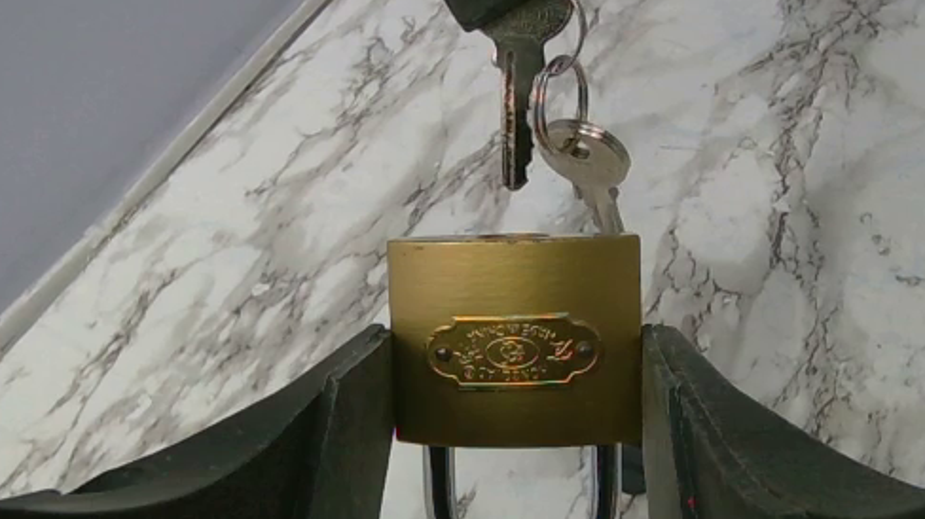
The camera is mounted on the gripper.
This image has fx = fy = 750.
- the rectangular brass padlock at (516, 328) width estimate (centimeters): 5
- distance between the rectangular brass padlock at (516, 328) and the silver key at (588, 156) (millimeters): 38
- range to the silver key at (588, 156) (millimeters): 148
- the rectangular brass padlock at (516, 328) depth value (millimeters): 134
